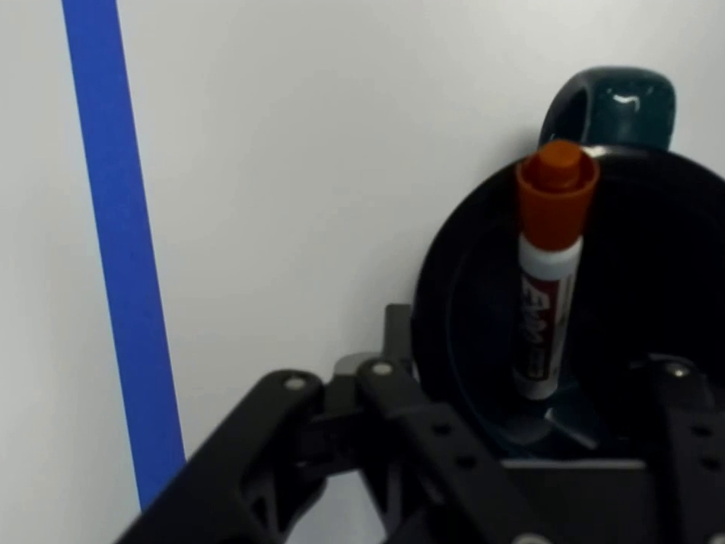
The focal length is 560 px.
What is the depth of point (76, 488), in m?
0.252
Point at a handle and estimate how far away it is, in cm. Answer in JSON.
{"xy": [629, 115], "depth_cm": 16.4}
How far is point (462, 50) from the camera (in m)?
0.237
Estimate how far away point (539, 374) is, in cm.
18.8
